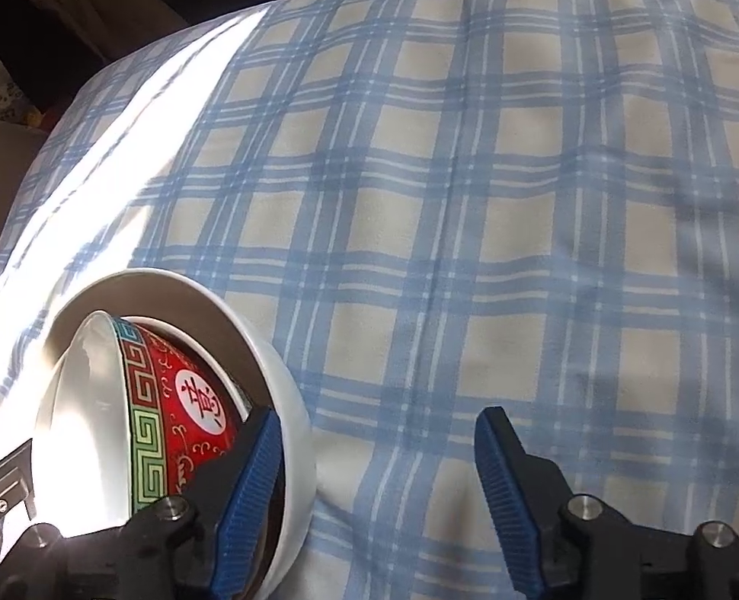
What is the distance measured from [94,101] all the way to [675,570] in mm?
527

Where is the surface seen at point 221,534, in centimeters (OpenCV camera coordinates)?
(-2.6, 4.1, 7.3)

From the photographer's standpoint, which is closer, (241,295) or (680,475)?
(680,475)

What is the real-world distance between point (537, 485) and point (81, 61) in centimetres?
113.8

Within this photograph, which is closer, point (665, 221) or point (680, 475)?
point (680, 475)

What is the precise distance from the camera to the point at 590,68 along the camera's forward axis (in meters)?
0.183

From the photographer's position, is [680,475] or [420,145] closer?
[680,475]

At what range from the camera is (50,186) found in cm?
34.4

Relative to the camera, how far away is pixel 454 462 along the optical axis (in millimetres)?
149

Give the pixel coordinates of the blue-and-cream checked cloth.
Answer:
(608, 249)

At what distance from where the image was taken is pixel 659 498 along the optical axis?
0.118 m

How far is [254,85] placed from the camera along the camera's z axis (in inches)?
10.49

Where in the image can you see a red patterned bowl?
(185,401)

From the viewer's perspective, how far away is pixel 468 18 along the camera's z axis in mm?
224

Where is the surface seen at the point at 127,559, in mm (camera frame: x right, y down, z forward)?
(-40, 43, 62)

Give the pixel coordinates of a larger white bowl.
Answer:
(295, 439)

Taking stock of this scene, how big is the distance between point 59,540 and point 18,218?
17.70 inches

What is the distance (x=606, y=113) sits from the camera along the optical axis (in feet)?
0.561

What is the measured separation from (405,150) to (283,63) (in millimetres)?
124

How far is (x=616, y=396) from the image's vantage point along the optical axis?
135 millimetres
